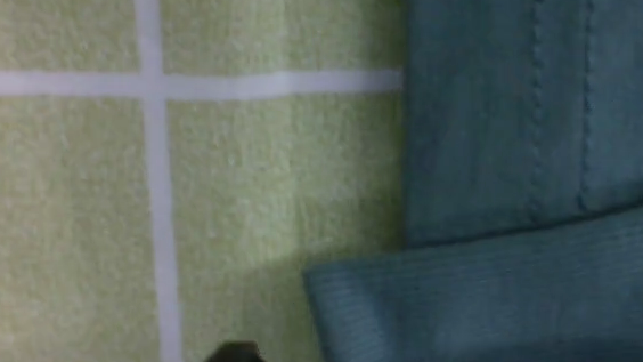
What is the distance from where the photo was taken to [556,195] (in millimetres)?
118

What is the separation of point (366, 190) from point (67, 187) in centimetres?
3.4

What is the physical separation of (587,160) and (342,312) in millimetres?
33

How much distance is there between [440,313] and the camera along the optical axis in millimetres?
119

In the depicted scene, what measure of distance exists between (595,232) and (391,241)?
24mm

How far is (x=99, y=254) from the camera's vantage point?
124 mm

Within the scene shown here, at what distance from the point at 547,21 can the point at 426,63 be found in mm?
14

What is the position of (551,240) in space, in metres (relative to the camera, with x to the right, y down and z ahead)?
(0.026, 0.007, 0.116)

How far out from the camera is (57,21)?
0.12m

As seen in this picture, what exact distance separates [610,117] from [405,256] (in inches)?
1.13

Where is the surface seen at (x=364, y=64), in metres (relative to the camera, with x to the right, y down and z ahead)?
(0.005, -0.013, 0.117)

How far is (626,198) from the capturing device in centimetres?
11.8

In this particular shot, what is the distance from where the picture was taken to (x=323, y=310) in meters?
0.12

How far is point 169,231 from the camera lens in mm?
122

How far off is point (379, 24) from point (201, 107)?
0.072 feet

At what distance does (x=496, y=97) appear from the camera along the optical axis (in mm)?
115

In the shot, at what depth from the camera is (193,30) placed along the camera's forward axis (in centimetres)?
11.6

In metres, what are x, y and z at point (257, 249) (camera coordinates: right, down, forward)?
(-0.007, 0.008, 0.122)
